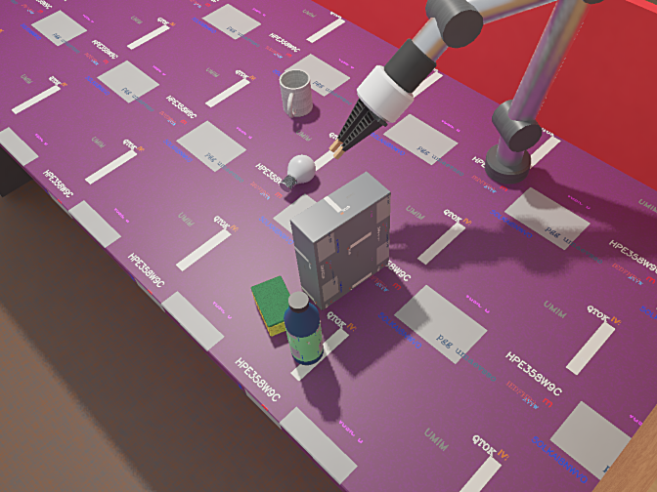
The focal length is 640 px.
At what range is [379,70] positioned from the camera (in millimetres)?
1043

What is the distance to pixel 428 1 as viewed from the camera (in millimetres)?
1021

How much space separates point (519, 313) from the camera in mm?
1103

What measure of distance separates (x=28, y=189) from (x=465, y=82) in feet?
5.22

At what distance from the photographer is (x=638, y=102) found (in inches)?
45.57

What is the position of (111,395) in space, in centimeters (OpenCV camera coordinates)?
(-59.6, 41.3, 178.4)

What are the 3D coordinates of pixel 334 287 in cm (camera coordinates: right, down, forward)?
(1.1, 7.1, 110.5)

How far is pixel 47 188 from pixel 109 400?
2.277ft

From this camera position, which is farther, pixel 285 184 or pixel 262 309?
pixel 285 184

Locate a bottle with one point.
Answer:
[303, 329]

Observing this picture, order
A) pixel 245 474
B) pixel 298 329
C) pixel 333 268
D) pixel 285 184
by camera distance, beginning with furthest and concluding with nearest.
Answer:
pixel 245 474 → pixel 285 184 → pixel 333 268 → pixel 298 329

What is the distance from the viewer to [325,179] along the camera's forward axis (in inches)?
51.81

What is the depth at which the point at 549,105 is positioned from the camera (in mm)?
1317

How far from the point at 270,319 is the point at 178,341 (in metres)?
0.87

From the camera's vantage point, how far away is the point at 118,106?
1.49 metres

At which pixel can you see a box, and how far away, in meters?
(342, 239), 1.019 meters

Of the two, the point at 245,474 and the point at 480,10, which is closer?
the point at 480,10

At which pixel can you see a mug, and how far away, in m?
[296,97], 1.387 m

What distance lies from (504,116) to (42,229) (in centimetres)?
161.1

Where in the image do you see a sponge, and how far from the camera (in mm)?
(272, 303), 1102 mm

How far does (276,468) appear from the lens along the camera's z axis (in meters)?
1.64
